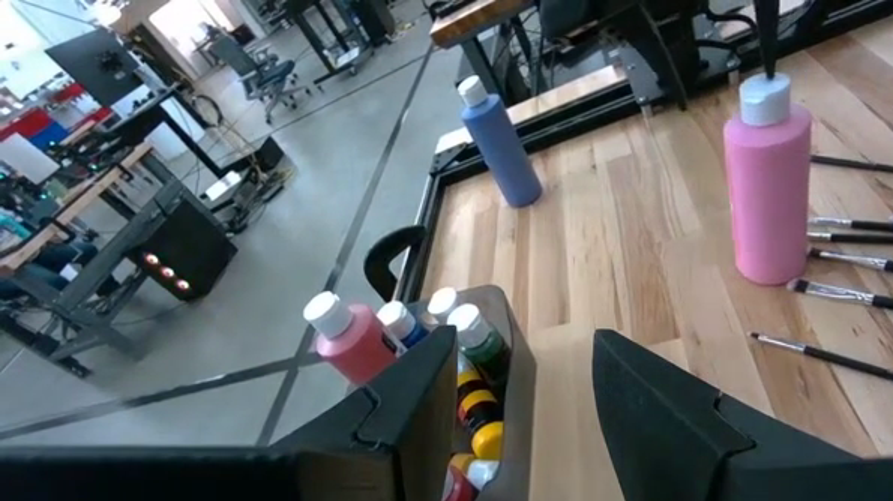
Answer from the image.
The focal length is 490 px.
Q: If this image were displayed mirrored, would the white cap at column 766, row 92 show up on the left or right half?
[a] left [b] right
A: [a]
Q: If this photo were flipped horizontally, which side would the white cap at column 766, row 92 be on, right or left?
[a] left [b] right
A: [a]
